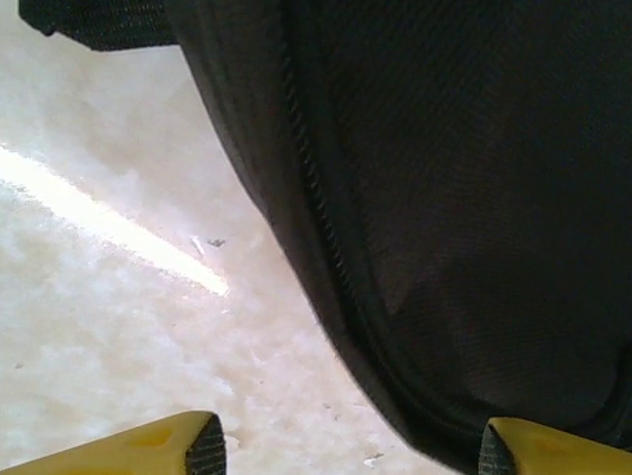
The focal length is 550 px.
### I need to know which of the spot at <314, 414> and the spot at <68, 136> is farther from the camera. Answer in JSON.
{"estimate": "spot at <314, 414>"}

### The spot at <35, 284> is less than 10 cm from camera, true? Answer in JSON.
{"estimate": false}

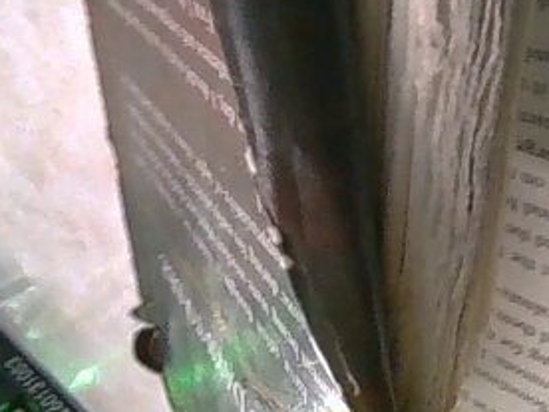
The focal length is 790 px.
### I need to know which of the spot at <187, 188> and the spot at <0, 231> is farther from the camera. Answer in JSON.
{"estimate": "spot at <0, 231>"}

### The spot at <152, 160> is less than 8 cm from camera, true? Answer in JSON.
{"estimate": false}

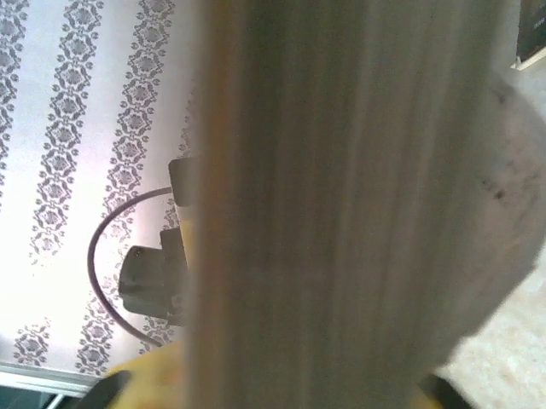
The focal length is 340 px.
### The spot at <76, 49> is less than 30 cm from camera, true? Answer in JSON.
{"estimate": false}

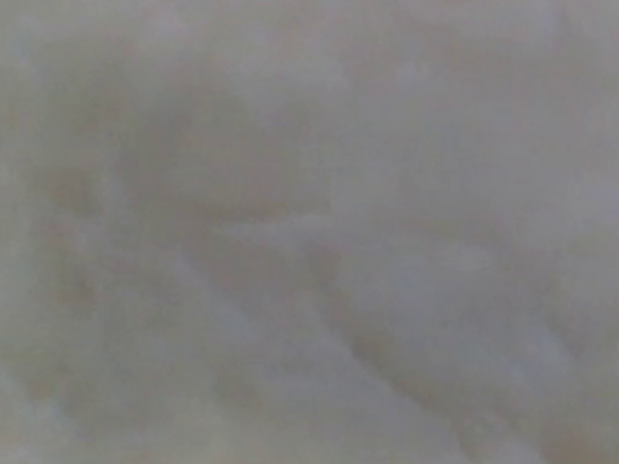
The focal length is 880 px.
### The spot at <344, 1> is less than 33 cm from camera, true? Answer in JSON.
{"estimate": true}

